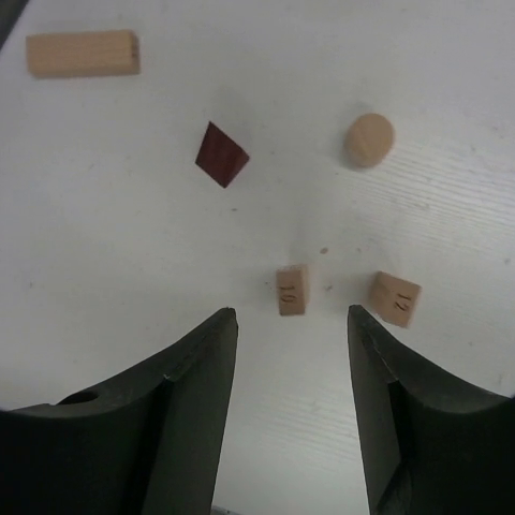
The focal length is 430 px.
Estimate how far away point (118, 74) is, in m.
0.301
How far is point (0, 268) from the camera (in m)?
0.314
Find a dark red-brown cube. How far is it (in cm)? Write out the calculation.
Pixel: (221, 153)
Endpoints: (202, 141), (238, 173)
Size in the image = sqrt((238 - 202)^2 + (173 - 141)^2) = 48 px
Physical size: about 3.2 cm
Depth = focal length * physical size / size in the image = 430 * 3.2 / 48 = 28.7 cm
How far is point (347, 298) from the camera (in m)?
0.304
